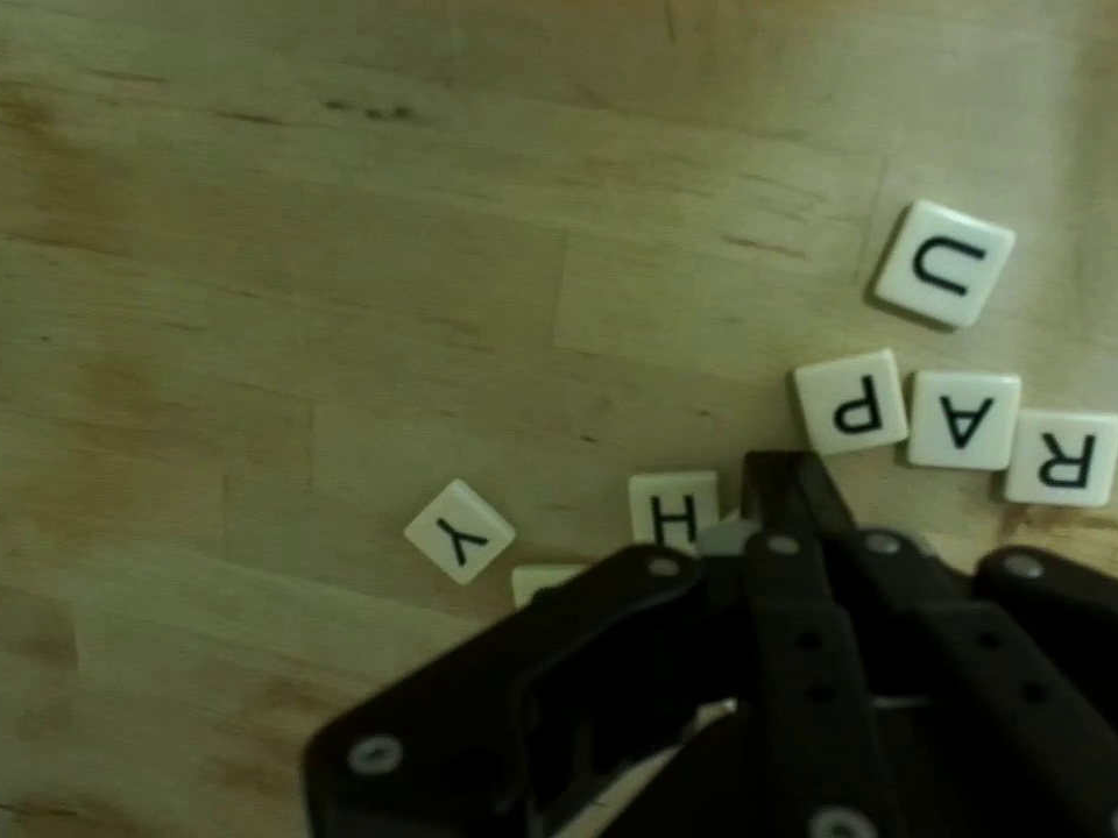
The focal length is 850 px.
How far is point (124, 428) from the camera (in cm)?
19.9
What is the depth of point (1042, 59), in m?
0.143
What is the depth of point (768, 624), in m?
0.100
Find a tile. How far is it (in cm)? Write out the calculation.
Position in the image: (950, 248)
Opposite edges: (893, 244), (995, 283)
Size in pixels = √((995 − 893)² + (283 − 244)²) = 109 px
Physical size ≈ 1.9 cm
Depth = focal length × physical size ÷ size in pixels = 850 × 1.9 ÷ 109 = 14.8 cm
